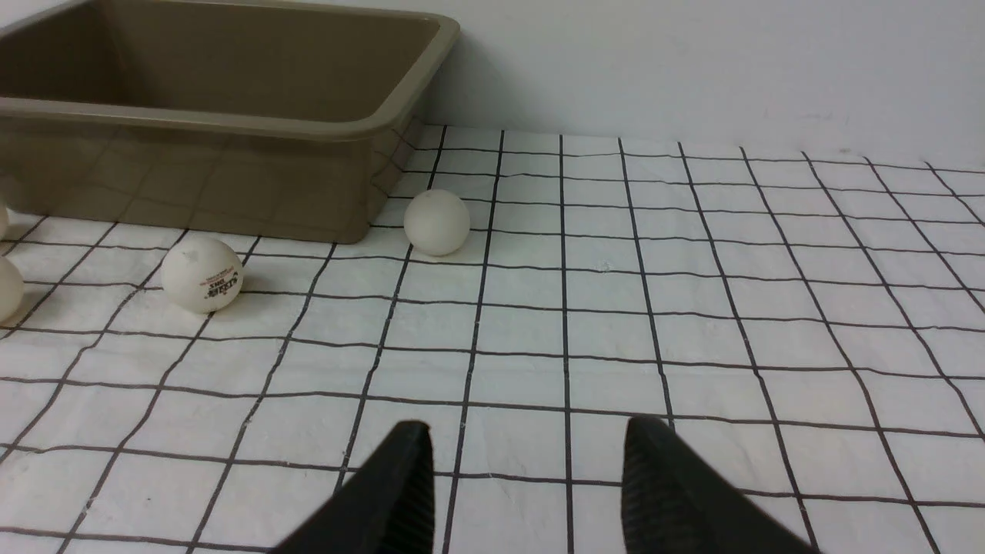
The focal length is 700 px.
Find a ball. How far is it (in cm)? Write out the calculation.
Position in the image: (200, 266)
Edges: (202, 237), (202, 313)
Size in the image = 313 - 237 = 76 px
Real size: about 4.0 cm
Depth = focal length * real size / size in the image = 700 * 4.0 / 76 = 36.8 cm
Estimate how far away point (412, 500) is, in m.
0.095
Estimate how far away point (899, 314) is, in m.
0.397
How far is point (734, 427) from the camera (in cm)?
32.3
